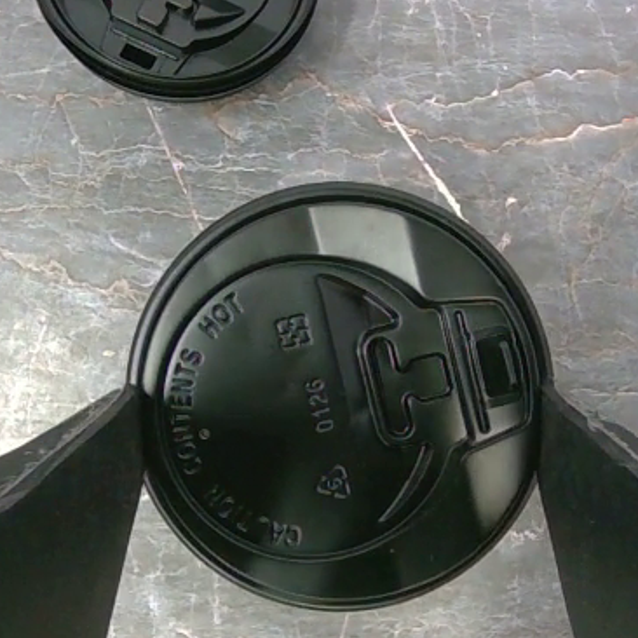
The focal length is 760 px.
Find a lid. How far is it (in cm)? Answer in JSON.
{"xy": [342, 361], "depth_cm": 14.6}
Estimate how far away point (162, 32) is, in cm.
24.3
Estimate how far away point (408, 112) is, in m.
0.27
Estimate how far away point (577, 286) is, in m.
0.27
